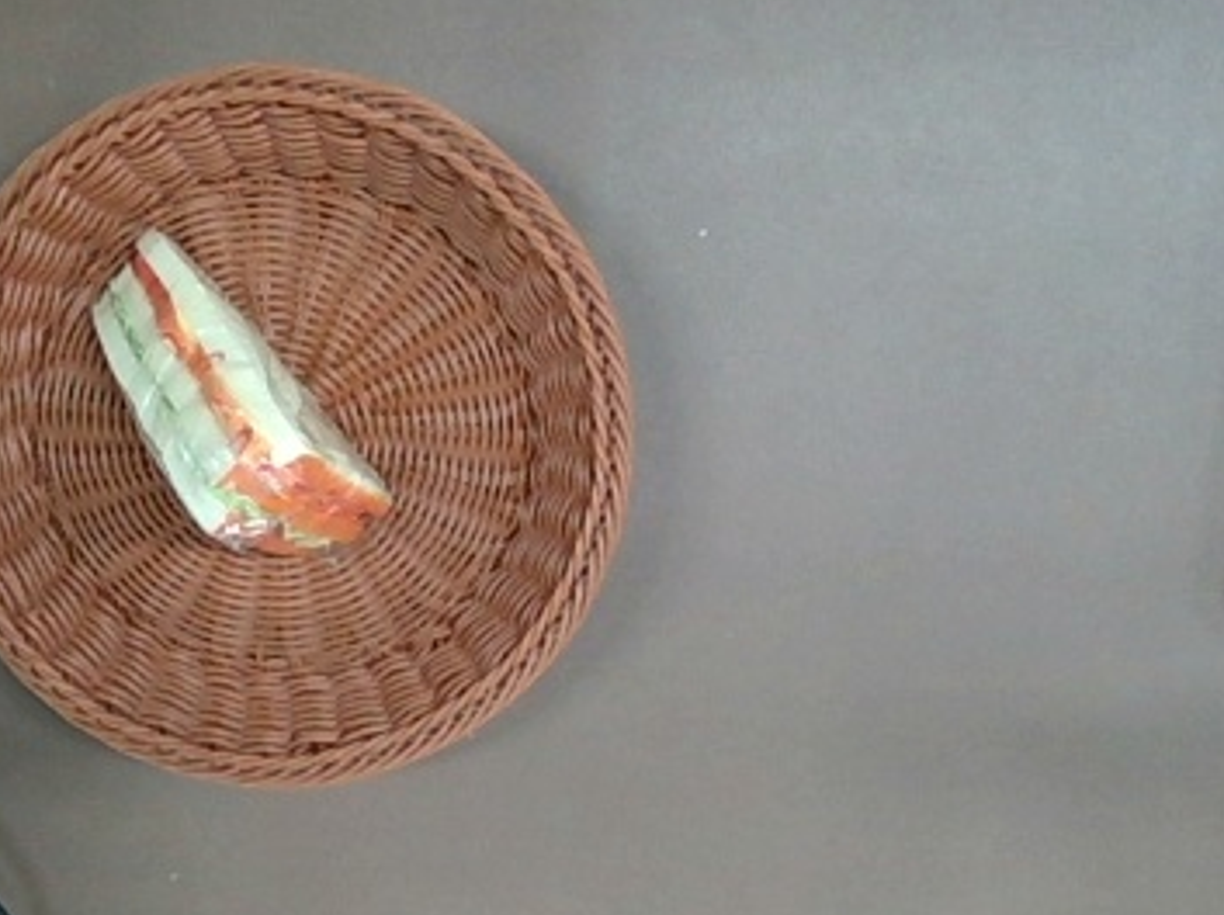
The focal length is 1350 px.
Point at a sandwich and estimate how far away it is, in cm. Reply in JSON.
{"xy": [227, 396], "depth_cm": 49.0}
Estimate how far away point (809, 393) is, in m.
0.596
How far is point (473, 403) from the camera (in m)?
0.582
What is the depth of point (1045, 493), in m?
0.606
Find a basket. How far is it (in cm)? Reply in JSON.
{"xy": [459, 622], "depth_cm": 59.6}
